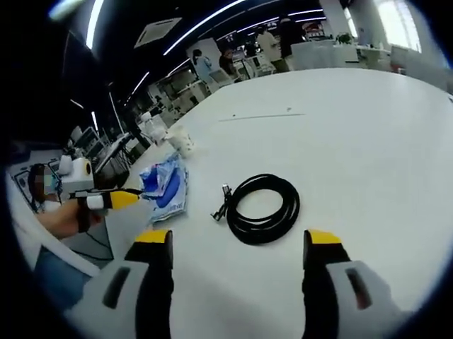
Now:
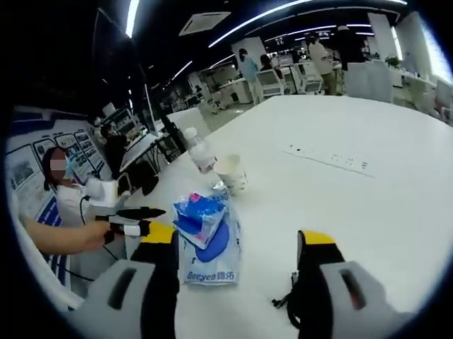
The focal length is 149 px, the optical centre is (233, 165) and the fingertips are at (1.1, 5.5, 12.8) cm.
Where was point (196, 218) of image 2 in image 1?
[154, 175]
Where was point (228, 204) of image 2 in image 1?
[178, 162]
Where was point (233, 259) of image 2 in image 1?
[181, 195]
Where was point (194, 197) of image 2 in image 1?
[154, 166]
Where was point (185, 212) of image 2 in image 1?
[148, 176]
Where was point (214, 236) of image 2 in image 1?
[168, 185]
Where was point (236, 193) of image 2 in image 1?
[185, 155]
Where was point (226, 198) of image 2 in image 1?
[177, 159]
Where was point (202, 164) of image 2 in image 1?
[157, 137]
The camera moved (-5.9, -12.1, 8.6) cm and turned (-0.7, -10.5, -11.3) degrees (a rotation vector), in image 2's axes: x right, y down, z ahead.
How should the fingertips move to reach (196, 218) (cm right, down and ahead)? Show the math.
In image 1: (154, 175)
Lens distortion: too large to triangulate
Depth ≈ 28.0 cm
Right of the camera ≈ -7.5 cm
Down from the camera ≈ 10.7 cm
Offset = (right, down, depth) - fingertips = (-7.5, 10.7, 28.0) - (1.1, 5.5, 12.8) = (-8.6, 5.2, 15.2) cm
Would the fingertips close on that exact spot? no
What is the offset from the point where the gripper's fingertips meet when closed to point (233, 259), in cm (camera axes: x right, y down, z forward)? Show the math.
In image 1: (181, 195)
Lens distortion: too large to triangulate
Depth ≈ 21.9 cm
Right of the camera ≈ -0.1 cm
Down from the camera ≈ 16.1 cm
Offset = (right, down, depth) - fingertips = (-0.1, 16.1, 21.9) - (1.1, 5.5, 12.8) = (-1.2, 10.6, 9.1) cm
Would the fingertips close on that exact spot? no
